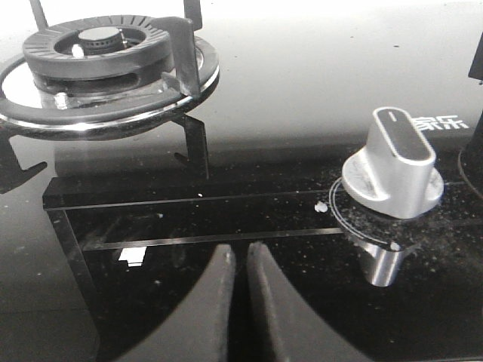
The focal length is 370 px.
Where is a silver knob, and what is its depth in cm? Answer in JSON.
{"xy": [391, 176], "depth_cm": 14.8}
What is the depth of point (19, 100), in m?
0.265
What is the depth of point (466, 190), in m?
0.181
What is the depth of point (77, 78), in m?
0.258
